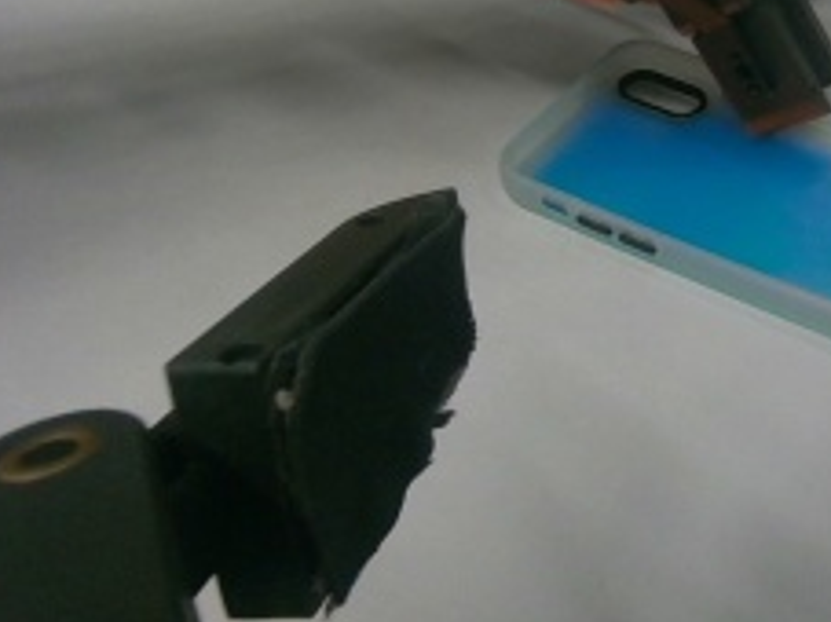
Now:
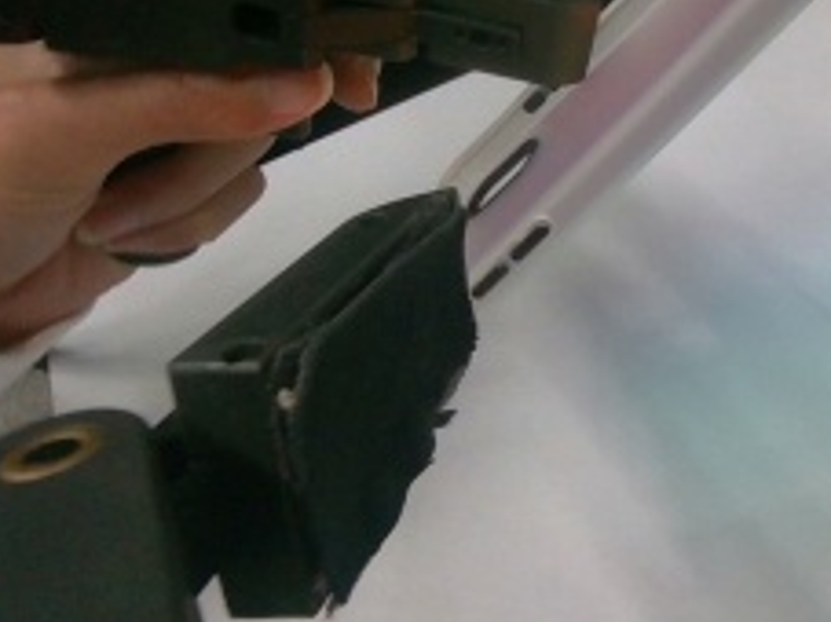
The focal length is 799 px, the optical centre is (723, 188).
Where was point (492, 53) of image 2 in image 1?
moved
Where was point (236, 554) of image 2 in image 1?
on the gripper
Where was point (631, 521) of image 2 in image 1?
[142, 7]
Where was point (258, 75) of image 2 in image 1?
moved
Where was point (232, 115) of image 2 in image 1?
moved
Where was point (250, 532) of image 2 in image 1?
on the gripper
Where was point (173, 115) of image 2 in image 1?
moved
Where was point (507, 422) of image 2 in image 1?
out of view
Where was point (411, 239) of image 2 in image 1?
on the gripper
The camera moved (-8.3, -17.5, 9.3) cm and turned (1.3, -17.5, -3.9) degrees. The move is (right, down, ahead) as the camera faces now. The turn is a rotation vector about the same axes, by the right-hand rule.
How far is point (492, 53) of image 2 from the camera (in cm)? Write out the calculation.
Match in image 1: it moved, so can't triangulate
Depth ≈ 19.5 cm
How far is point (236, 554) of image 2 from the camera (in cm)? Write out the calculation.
Match in image 1: it moves with the camera, so can't triangulate
Depth ≈ 6.3 cm
